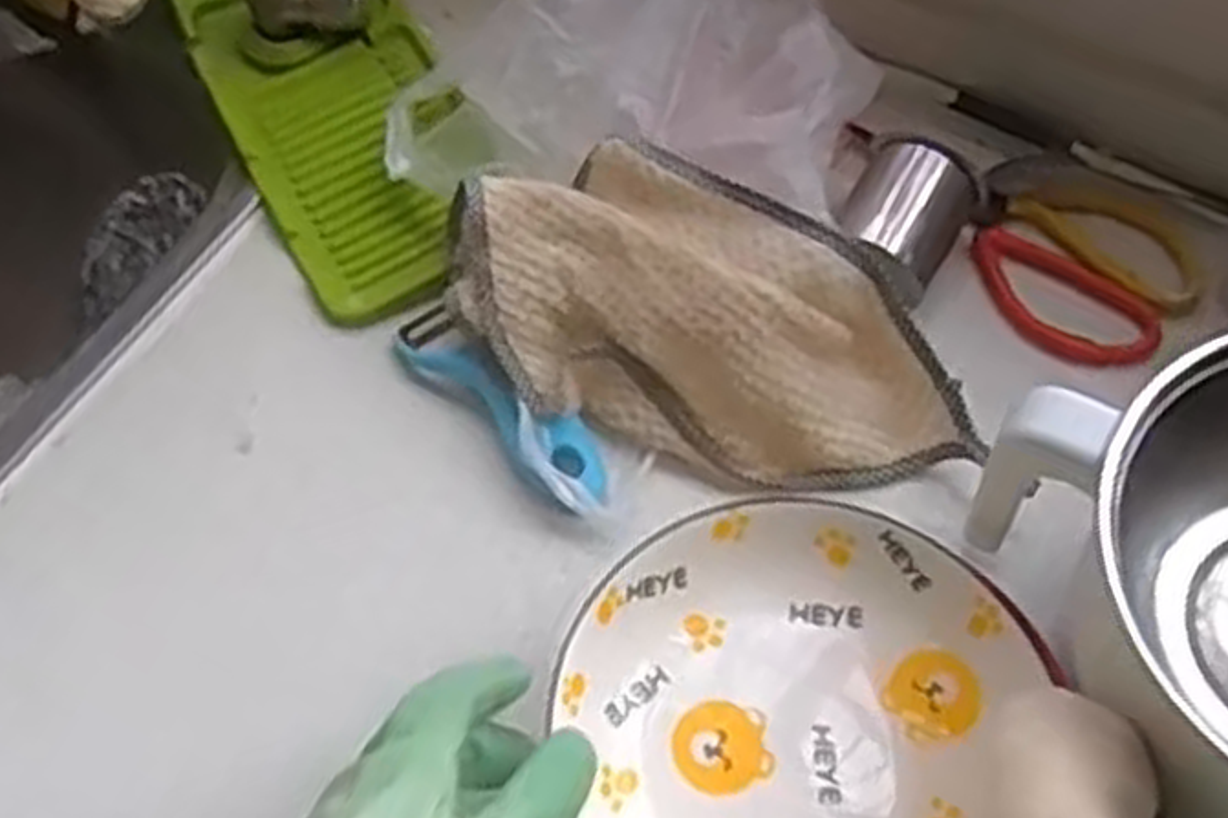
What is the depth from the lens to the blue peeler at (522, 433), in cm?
60.1
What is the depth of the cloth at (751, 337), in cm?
57.8
